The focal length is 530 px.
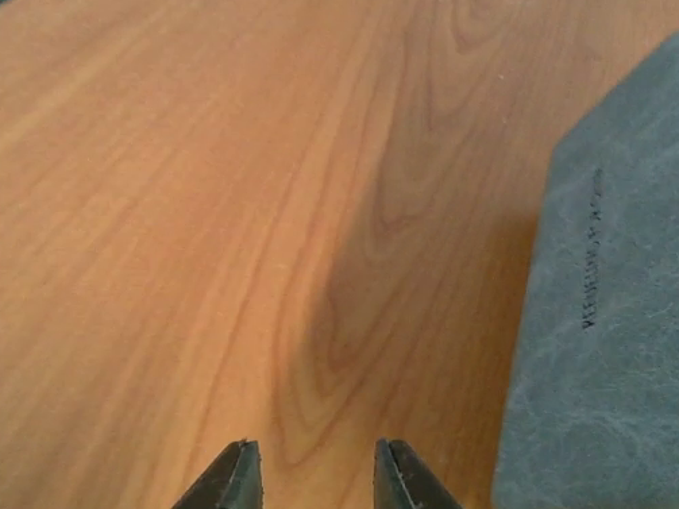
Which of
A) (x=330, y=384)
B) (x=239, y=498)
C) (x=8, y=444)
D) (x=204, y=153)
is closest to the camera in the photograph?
(x=239, y=498)

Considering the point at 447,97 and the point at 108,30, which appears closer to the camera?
the point at 108,30

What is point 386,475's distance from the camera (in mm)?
82

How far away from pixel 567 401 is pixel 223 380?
97 millimetres

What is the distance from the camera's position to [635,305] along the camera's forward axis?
0.425ft

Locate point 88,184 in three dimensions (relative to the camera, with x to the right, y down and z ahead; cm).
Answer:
(-9.1, -2.5, 18.8)

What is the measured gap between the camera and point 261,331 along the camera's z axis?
6.79 inches

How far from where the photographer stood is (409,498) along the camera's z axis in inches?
2.73

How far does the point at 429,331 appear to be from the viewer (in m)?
0.189

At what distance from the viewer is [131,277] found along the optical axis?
171 millimetres

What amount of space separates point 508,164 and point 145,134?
16.2 centimetres

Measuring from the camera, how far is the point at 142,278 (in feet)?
0.565

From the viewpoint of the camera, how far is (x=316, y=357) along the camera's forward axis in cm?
17.2

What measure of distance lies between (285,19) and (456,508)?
0.260 m

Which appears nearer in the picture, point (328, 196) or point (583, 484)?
point (583, 484)

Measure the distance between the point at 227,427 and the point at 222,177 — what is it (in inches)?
3.83

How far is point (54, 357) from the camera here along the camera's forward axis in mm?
150

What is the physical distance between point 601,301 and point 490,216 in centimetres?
9.3

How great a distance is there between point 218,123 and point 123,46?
0.060 m

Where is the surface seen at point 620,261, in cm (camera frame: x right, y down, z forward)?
(7.4, 0.2, 14.4)

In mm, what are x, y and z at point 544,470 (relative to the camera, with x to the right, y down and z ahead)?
(49, 52, 126)

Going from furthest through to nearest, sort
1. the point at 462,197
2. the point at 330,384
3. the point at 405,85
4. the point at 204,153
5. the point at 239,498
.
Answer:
the point at 405,85
the point at 462,197
the point at 204,153
the point at 330,384
the point at 239,498

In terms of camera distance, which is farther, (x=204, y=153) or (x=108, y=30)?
(x=108, y=30)
